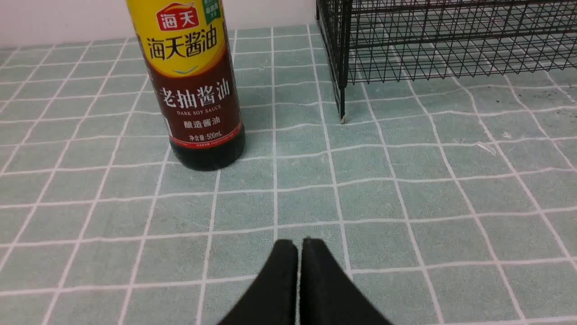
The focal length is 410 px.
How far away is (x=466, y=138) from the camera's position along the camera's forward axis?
37.7 cm

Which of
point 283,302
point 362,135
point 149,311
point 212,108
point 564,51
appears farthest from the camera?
point 564,51

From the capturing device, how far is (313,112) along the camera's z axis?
41.6 cm

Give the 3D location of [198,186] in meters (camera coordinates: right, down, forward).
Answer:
(-0.076, 0.015, 0.336)

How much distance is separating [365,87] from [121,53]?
1.050ft

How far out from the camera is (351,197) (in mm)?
323

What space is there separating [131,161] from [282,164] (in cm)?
13.4

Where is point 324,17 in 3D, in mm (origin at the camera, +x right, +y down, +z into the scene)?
(41, -182, 496)

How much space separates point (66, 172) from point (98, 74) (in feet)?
0.596

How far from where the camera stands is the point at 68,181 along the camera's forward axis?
1.131ft

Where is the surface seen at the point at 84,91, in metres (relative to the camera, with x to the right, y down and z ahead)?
(-0.232, -0.085, 0.459)

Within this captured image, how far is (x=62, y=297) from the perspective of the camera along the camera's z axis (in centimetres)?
26.0

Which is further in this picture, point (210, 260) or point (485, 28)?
point (485, 28)

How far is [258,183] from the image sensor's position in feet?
1.105

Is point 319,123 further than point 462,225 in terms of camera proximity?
Yes

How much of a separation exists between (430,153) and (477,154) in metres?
0.040

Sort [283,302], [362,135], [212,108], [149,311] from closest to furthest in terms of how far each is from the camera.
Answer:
[283,302]
[149,311]
[212,108]
[362,135]

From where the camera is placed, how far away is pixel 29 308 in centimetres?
25.4

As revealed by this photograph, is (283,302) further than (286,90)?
No

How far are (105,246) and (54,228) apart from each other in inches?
1.88

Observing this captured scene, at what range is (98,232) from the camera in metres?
0.301

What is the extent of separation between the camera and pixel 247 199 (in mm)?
323

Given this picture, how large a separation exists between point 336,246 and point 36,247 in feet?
0.699
